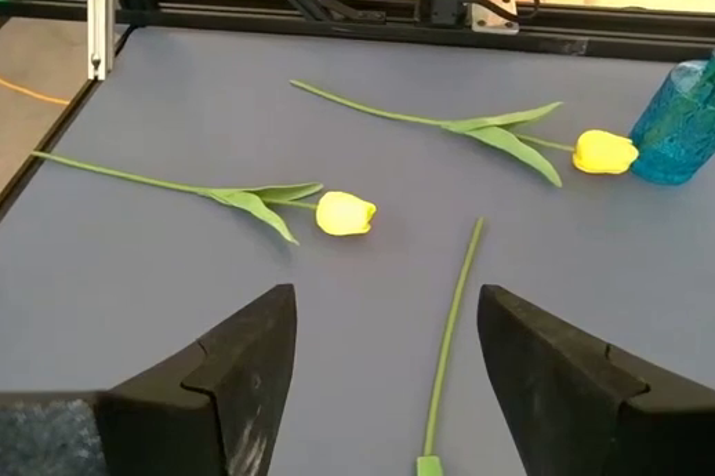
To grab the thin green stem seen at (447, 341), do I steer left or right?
Right.

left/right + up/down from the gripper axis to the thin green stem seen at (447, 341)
Right: 5.7 cm, then down: 12.2 cm.

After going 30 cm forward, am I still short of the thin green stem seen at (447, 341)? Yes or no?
No.

